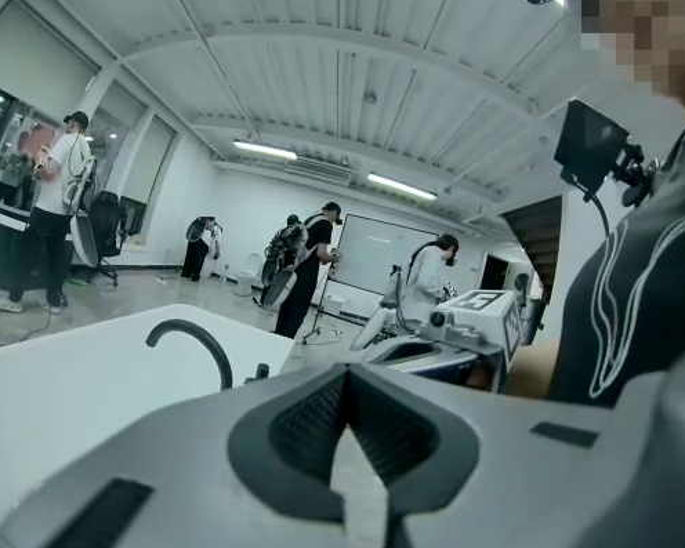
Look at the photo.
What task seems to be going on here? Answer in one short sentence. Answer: Several people wearing backpack-like gear seem to be working with hand-held equipment in a large room.
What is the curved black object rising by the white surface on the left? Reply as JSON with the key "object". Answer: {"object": "faucet"}
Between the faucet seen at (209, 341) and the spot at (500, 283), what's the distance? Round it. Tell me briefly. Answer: Straight line: 525 centimeters.
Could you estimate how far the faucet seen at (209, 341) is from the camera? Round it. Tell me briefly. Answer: Around 32 centimeters.
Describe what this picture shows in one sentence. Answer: A wide-angle view over a grey and black gripper shows a bright white room with a beamed ceiling, a white surface with a curved black faucet, and several people standing around with gear on their backs.
